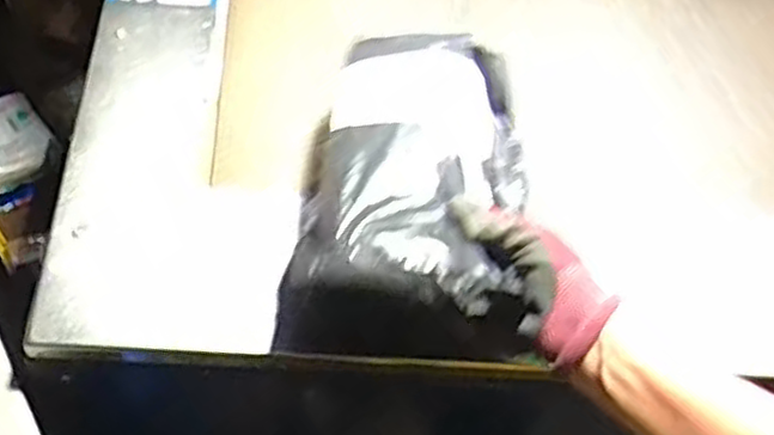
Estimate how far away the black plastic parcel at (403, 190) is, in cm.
59.9
